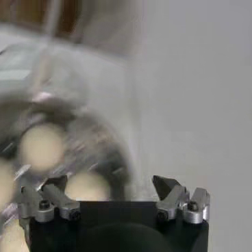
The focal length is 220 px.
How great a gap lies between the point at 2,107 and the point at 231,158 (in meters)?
0.393

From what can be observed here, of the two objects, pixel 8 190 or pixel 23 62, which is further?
pixel 23 62

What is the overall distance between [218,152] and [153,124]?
0.774 ft

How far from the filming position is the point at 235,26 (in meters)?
0.441

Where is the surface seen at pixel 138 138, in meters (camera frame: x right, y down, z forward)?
(0.034, 0.039, 0.692)

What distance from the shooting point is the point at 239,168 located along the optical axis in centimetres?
38.8

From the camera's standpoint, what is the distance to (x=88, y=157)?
0.390 metres

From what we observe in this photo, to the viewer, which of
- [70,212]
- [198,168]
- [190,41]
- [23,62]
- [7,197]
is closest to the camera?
[70,212]

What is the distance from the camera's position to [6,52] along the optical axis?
24.82 inches

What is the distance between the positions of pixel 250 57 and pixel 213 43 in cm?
10.3

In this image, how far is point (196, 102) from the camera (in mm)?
505

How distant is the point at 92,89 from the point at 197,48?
32.8 centimetres

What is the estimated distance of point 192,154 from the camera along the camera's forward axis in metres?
0.489

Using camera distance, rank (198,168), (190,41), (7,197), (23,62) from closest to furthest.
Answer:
1. (7,197)
2. (198,168)
3. (190,41)
4. (23,62)

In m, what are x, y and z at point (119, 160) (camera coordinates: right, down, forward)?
(-0.012, 0.057, 0.373)

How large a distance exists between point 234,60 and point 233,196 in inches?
9.48

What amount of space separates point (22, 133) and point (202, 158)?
1.148ft

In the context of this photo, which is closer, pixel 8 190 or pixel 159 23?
pixel 8 190

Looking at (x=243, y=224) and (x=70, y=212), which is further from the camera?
(x=243, y=224)

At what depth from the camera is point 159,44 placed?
0.676 metres

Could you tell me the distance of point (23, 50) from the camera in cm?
66.0

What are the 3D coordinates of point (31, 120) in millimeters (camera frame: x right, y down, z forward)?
(-175, -9, 395)

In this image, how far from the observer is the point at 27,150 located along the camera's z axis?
0.349 m
